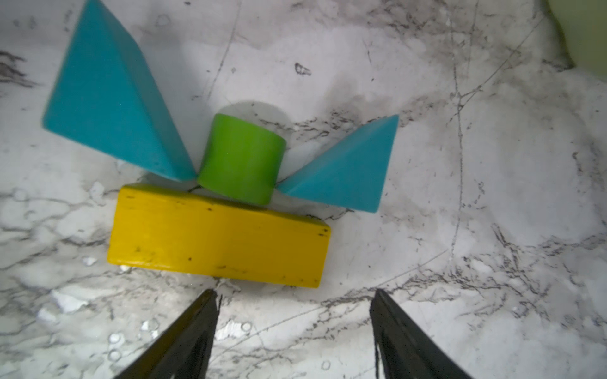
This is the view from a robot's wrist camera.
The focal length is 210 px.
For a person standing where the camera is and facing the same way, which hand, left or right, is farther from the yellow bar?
right
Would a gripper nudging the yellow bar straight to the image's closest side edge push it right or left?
left
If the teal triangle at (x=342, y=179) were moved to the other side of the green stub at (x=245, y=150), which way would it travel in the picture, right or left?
left
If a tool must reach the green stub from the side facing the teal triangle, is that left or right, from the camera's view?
right
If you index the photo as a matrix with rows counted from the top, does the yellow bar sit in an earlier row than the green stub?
no
